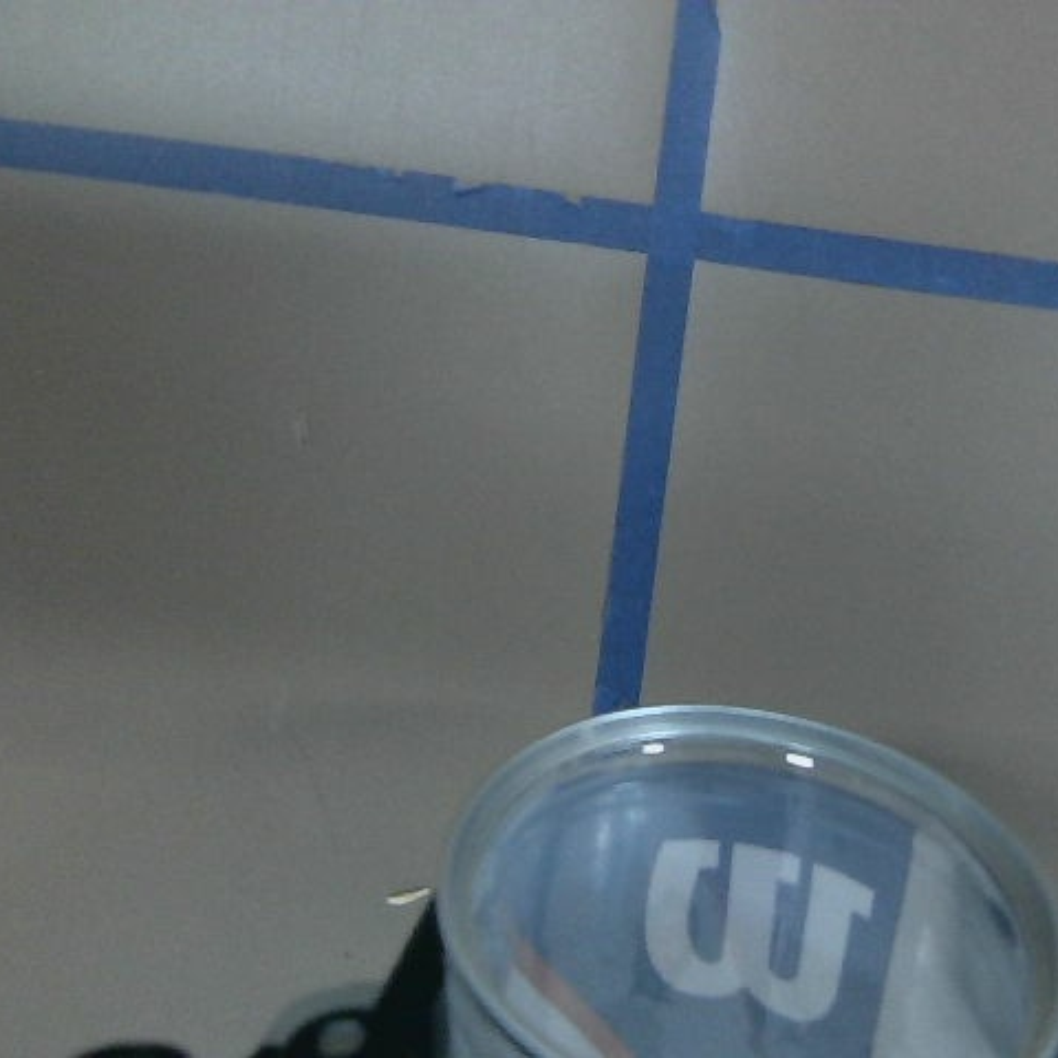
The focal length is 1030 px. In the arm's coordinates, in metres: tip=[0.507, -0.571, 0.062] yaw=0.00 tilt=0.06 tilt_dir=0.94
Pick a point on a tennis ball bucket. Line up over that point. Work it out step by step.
Tennis ball bucket: pixel (679, 880)
Going straight down, the gripper lands at: (717, 855)
Error right in the picture ~ -0.007 m
Error up in the picture ~ -0.003 m
Picture right, in the arm's axes = (cos(yaw), sin(yaw)) = (cos(0.00), sin(0.00)) = (1.000, 0.000)
Picture up, in the arm's axes = (-sin(yaw), cos(yaw)) = (0.000, 1.000)
Move = error right * picture right + error up * picture up = -0.007 * (1.000, 0.000) + (-0.003) * (0.000, 1.000) = (-0.007, -0.003) m
New position = tip + move = (0.507, -0.571) + (-0.007, -0.003) = (0.500, -0.574) m
Length of the move = sqrt((-0.007)**2 + (-0.003)**2) = 0.008 m
Lined up to begin with (within 0.02 m)? 0.008 < 0.02, so yes
